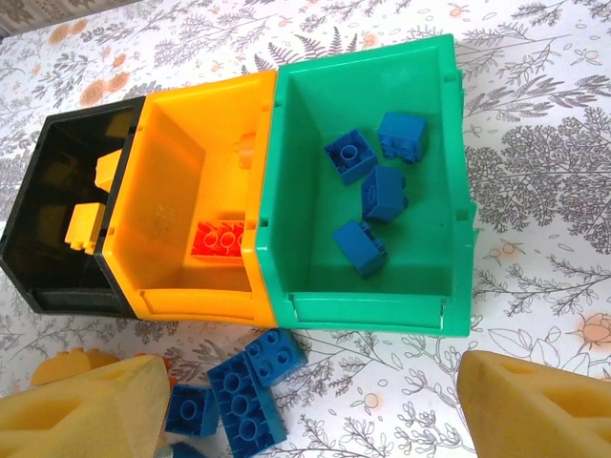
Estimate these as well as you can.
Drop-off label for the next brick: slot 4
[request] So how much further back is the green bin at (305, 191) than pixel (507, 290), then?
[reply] 4.3 centimeters
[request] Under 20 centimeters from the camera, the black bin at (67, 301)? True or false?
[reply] false
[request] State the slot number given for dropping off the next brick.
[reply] The next brick should go to slot 4.
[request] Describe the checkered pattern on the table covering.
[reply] The table covering isn't checkered; it has a printed pattern of plants and flowers.
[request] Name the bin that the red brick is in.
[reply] The yellow-orange bin
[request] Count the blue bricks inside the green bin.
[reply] There are four blue bricks inside the green bin.
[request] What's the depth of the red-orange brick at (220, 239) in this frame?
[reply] 30.3 centimeters
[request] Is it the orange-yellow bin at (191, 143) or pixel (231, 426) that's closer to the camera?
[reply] pixel (231, 426)
